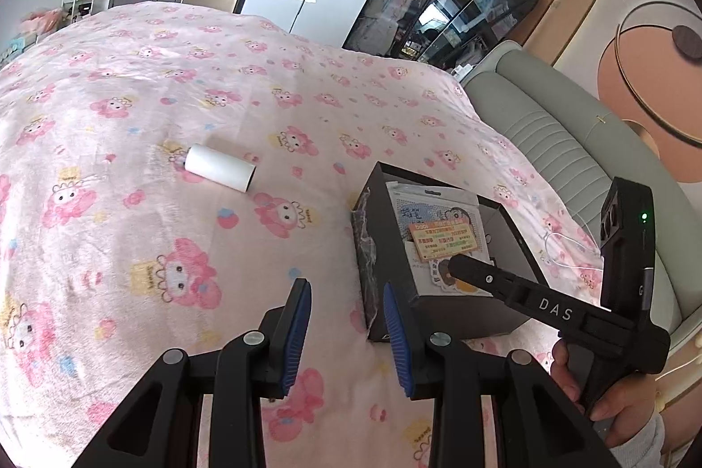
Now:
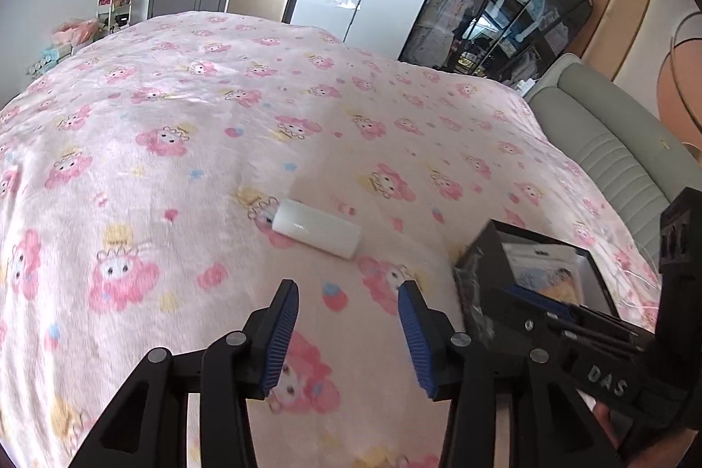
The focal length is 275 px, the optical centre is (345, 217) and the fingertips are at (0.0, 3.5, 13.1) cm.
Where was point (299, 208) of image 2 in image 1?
[205, 150]
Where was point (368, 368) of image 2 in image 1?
[249, 275]
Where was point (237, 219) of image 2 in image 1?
[159, 161]
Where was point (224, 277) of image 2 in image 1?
[143, 199]
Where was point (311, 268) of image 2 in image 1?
[212, 197]
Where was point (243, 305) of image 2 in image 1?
[154, 220]
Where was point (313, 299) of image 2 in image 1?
[209, 218]
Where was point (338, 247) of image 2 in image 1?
[235, 182]
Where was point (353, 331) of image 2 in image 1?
[239, 245]
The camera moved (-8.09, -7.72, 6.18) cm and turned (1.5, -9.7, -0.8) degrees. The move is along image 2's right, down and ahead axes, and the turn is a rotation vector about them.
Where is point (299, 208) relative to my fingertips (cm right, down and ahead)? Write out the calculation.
In image 1: (205, 150)
Lens distortion: too large to triangulate
Estimated depth ≈ 31.1 cm
Right of the camera = (x - centre x) * depth / focal length = (299 - 345) * 31.1 / 275 = -5.2 cm
Down from the camera = (y - centre y) * depth / focal length = (208 - 217) * 31.1 / 275 = -1.0 cm
From the fingertips = (right, down, depth) - fingertips = (-5.2, -1.0, 31.1) - (0.0, 3.5, 13.1) = (-5.2, -4.5, 18.0) cm
Between the fingers? no
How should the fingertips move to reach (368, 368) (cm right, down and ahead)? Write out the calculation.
In image 1: (249, 275)
Lens distortion: too large to triangulate
Estimated depth ≈ 24.1 cm
Right of the camera ≈ 2.3 cm
Down from the camera ≈ 14.9 cm
From the fingertips = (right, down, depth) - fingertips = (2.3, 14.9, 24.1) - (0.0, 3.5, 13.1) = (2.3, 11.4, 11.0) cm
Between the fingers? no
